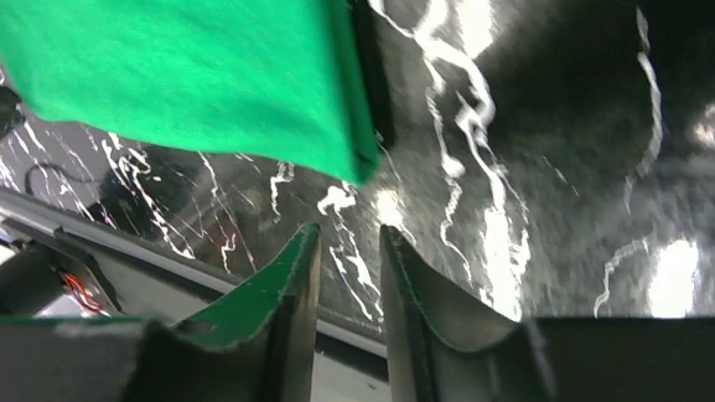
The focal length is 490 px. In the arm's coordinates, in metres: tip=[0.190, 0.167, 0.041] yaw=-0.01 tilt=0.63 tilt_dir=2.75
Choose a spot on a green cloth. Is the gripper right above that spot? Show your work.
Green cloth: at (160, 5)
Where the gripper would land: (400, 181)
Gap right in the picture ≈ -0.092 m
Gap up in the picture ≈ 0.049 m
Picture right, in the arm's axes = (cos(yaw), sin(yaw)) = (cos(-0.01), sin(-0.01)) = (1.000, -0.010)
Picture up, in the arm's axes = (-sin(yaw), cos(yaw)) = (0.010, 1.000)
Move = gap right · picture right + gap up · picture up = -0.092 · (1.000, -0.010) + 0.049 · (0.010, 1.000) = (-0.092, 0.050) m
Goal = tip + move = (0.190, 0.167) + (-0.092, 0.050) = (0.098, 0.217) m
Length of the move = √((-0.092)² + 0.050²) = 0.105 m
Lined up (within 0.02 m)? 0.105 ≥ 0.02, so no
